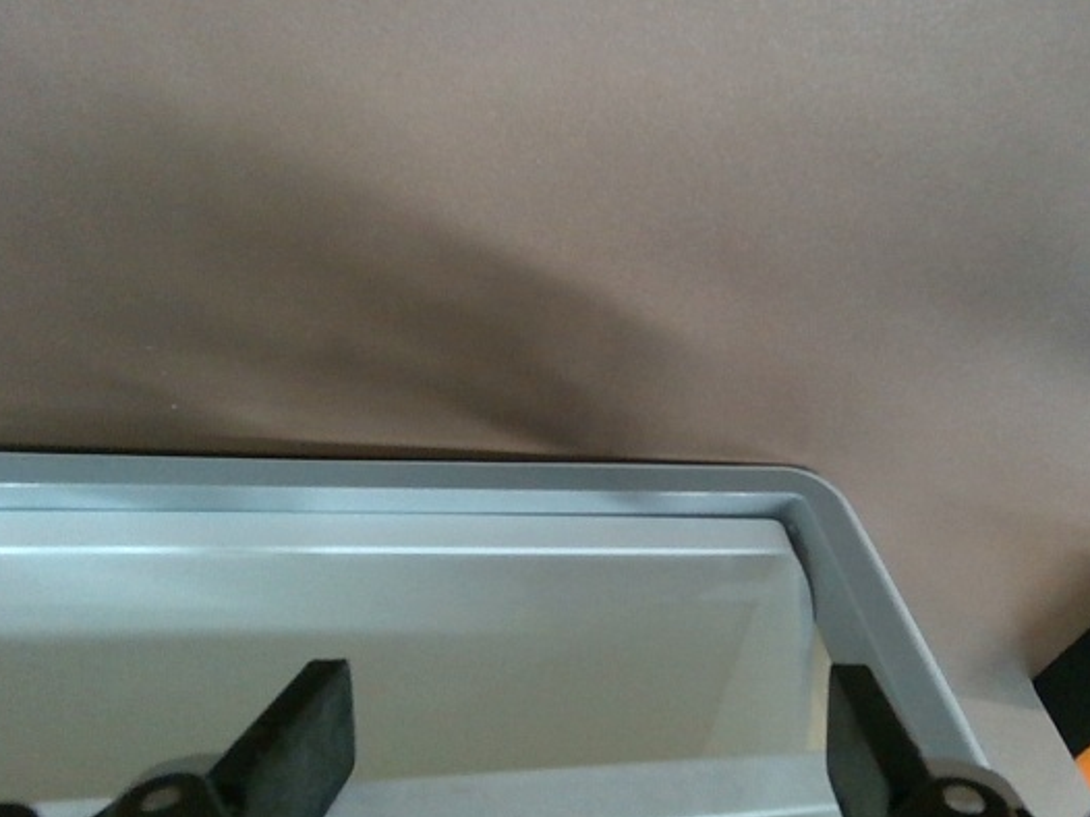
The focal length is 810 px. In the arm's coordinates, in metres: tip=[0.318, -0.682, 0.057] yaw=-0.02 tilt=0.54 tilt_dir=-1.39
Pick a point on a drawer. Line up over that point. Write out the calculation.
Drawer: at (390, 623)
Where the gripper would land: (592, 708)
Error right in the picture ≈ -0.047 m
Error up in the picture ≈ -0.008 m (as if seen from straight overhead; perspective puts the point's pixel above the landing spot)
Picture right, in the arm's axes = (cos(yaw), sin(yaw)) = (cos(-0.02), sin(-0.02)) = (1.000, -0.020)
Picture up, in the arm's axes = (-sin(yaw), cos(yaw)) = (0.020, 1.000)
Move = error right × picture right + error up × picture up = -0.047 × (1.000, -0.020) + (-0.008) × (0.020, 1.000) = (-0.047, -0.007) m
Target = tip + move = (0.318, -0.682) + (-0.047, -0.007) = (0.271, -0.689) m
Length of the move = √((-0.047)² + (-0.007)²) = 0.048 m
Already lined up (within 0.02 m)? 0.048 ≥ 0.02, so no
